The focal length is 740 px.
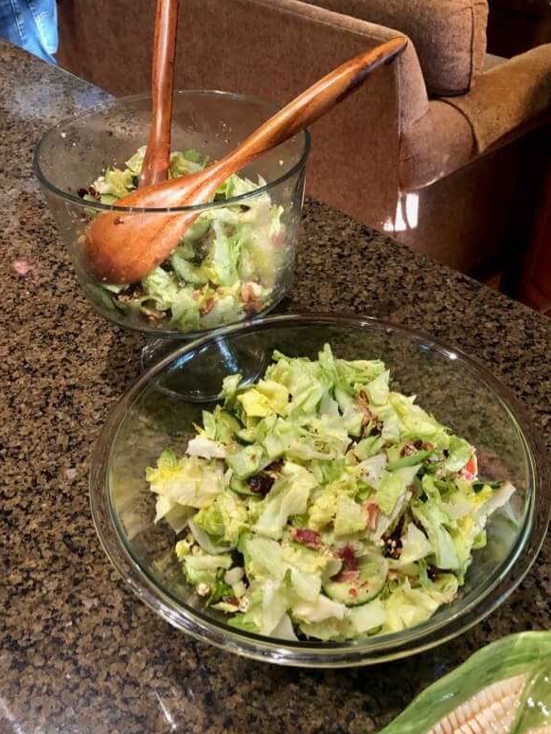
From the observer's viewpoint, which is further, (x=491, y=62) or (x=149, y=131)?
(x=491, y=62)

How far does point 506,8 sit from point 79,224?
12.2ft

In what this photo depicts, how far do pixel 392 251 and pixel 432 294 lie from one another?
0.12 m

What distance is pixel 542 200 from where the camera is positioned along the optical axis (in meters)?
2.24

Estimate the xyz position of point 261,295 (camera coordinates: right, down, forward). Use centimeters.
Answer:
(-2, -8, 85)

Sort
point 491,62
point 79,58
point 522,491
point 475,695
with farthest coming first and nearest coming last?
point 79,58
point 491,62
point 522,491
point 475,695

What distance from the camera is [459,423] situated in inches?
29.3

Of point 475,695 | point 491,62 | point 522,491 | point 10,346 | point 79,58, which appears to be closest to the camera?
point 475,695

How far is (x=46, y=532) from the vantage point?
73cm

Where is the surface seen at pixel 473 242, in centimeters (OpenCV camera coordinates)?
(67, -42, 251)

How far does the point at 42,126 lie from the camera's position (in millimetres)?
1439

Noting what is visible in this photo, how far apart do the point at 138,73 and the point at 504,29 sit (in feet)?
7.02

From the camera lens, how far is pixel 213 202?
2.48 feet

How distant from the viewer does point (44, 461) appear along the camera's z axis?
81 cm

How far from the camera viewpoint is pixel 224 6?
7.31ft

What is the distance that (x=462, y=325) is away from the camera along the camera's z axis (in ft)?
3.13

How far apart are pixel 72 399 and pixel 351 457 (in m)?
0.38

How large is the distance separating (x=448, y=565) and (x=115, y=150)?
0.74 meters

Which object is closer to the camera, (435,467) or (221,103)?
(435,467)

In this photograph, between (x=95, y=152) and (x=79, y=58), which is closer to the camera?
(x=95, y=152)

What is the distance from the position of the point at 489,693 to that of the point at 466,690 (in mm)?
17

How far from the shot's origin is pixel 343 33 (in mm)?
1924

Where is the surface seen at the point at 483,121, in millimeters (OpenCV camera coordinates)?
(577, -679, 2077)
